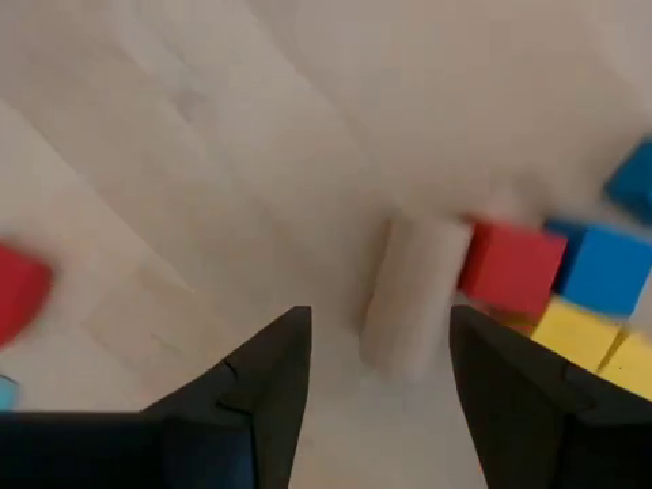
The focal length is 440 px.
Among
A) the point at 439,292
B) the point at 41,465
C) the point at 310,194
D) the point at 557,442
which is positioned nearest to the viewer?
the point at 41,465

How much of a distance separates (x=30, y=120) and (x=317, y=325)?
0.140 metres

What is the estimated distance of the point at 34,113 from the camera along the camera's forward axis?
17.4cm

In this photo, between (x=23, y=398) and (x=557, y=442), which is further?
(x=23, y=398)

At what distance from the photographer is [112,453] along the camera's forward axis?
37 mm

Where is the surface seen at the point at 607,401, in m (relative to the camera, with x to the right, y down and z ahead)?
(0.039, 0.022, 0.060)

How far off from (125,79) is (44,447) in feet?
0.546

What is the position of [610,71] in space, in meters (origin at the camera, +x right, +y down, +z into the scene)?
(0.113, -0.069, 0.170)

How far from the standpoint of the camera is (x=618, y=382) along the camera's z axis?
0.522 ft

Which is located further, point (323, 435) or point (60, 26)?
point (323, 435)

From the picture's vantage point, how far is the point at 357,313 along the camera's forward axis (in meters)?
0.187

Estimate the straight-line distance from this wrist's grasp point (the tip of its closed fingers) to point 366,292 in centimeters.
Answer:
7.7

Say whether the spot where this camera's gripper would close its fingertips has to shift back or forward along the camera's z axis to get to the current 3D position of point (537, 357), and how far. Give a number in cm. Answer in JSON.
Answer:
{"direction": "back", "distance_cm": 3.5}

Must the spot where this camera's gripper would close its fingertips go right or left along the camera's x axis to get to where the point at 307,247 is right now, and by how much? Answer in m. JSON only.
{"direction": "left", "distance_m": 0.021}

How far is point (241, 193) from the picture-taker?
0.587 ft

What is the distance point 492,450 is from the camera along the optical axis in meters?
0.081

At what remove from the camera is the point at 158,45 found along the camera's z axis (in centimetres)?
16.9

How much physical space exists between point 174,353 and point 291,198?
3.31 inches

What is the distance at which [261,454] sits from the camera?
6.4cm

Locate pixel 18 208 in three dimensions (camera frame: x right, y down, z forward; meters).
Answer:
(-0.124, -0.015, 0.180)

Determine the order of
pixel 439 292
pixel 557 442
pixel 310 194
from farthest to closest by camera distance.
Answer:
pixel 310 194
pixel 439 292
pixel 557 442

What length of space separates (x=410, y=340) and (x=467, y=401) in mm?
71

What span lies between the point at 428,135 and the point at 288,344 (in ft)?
0.401

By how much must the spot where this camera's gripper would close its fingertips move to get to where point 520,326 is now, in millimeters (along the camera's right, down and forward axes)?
(59, 11, 51)

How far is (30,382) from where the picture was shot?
0.632ft

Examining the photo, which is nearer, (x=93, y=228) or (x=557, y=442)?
(x=557, y=442)
